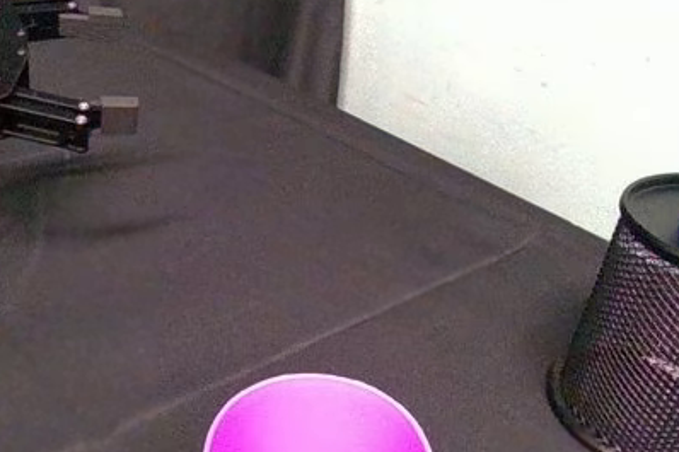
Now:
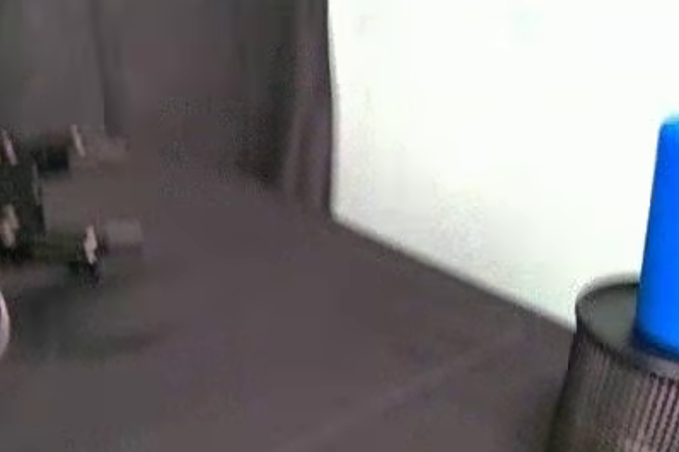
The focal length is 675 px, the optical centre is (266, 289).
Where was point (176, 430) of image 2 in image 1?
[172, 322]
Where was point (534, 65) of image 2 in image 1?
out of view
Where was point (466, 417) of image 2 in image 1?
[479, 321]
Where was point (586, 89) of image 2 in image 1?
out of view
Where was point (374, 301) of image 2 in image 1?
[384, 199]
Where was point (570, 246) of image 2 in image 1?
[588, 156]
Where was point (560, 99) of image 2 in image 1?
out of view
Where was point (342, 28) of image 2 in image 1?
out of view
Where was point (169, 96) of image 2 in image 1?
out of view
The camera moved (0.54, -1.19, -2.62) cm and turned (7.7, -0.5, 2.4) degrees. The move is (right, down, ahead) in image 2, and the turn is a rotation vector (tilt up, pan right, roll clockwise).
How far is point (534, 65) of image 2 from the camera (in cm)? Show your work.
In image 1: out of view, so can't triangulate
Depth ~ 73.0 cm
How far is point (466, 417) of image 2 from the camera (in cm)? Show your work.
In image 1: (479, 321)
Lens distortion: small
With the camera's turn undone = (479, 321) rotated by (-7.7, 0.5, -2.4) degrees = (492, 404)
Parallax in x = 492 - 466 = 26 px
Pixels from centre = 492 - 266 = 226 px
Depth = (focal length * move right - pixels from centre * move ahead) / parallax = (675 * 0.54 - 226 * (-2.62)) / 26 = (364.5 - (-592.12)) / 26 = 956.62 / 26 = 36.8 cm
